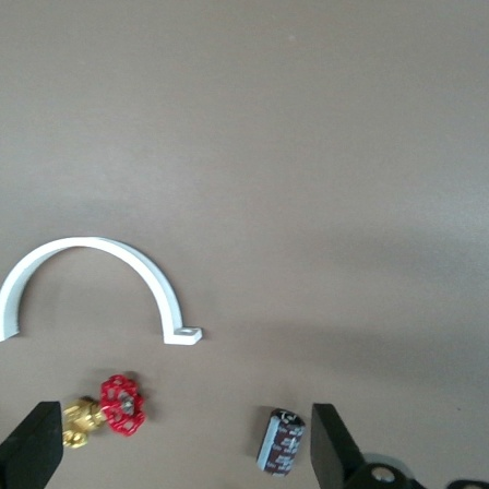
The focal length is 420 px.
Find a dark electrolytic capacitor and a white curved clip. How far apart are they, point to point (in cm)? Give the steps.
Dark electrolytic capacitor: at (281, 441), depth: about 34.6 cm
White curved clip: at (181, 335), depth: about 35.3 cm
Gap across the image: about 11.9 cm
Depth gap = 35.3 - 34.6 = 0.7 cm
Straight-line distance = sqrt(gap across the image^2 + depth gap^2) = sqrt(11.9^2 + 0.7^2) = 11.9 cm
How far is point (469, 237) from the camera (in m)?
0.338
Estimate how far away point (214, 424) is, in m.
0.383
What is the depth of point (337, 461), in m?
0.117
